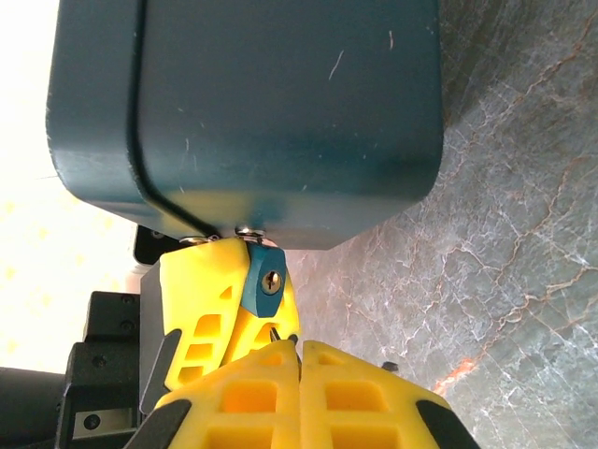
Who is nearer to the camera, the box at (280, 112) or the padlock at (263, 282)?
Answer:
box
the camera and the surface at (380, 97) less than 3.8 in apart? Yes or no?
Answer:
yes
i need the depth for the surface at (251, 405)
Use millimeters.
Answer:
73
